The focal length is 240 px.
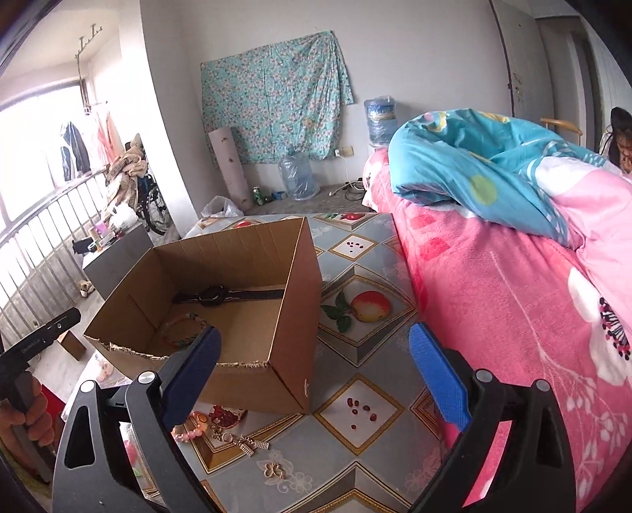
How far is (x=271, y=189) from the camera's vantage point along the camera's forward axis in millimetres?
2264

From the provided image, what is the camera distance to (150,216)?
75.64 inches

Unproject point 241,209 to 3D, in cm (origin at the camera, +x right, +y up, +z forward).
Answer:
(-65.2, 47.1, 211.9)

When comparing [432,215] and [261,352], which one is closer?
[261,352]

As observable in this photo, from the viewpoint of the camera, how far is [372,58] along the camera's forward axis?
1450 millimetres

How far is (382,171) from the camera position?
0.684 m

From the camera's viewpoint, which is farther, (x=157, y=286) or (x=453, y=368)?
(x=157, y=286)

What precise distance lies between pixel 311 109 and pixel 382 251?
1.890m

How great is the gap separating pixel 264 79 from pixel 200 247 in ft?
6.599

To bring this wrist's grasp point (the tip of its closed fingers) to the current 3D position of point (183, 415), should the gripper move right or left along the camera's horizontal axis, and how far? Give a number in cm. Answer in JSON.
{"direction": "left", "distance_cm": 4.8}

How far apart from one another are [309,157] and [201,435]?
7.039 ft

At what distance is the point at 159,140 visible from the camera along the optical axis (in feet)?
4.745

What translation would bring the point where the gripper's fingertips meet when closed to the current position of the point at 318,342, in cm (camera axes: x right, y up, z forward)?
(0.5, -6.6, 16.4)

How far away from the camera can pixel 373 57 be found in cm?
144.7

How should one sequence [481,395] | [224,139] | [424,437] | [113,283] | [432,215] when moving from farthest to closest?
[224,139]
[113,283]
[432,215]
[424,437]
[481,395]

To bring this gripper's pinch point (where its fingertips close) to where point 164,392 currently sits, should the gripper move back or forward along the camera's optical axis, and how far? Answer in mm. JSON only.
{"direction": "back", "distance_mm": 68}

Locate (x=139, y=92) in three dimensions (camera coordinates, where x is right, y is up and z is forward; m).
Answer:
(-1.370, 1.332, 1.184)

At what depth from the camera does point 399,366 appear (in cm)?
23.9

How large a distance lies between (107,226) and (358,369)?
79.54 inches

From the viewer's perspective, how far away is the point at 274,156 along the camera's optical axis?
206.6 centimetres

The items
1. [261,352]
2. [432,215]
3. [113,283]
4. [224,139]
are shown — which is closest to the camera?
[261,352]

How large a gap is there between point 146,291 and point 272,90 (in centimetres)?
203.4

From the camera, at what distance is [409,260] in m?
0.394

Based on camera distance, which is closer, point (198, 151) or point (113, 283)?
point (113, 283)

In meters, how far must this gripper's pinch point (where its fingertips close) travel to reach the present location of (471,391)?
0.087

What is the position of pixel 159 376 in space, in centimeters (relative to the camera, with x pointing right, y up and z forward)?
(-5.6, -4.2, 6.8)

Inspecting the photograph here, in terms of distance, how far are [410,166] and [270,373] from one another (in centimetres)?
38.7
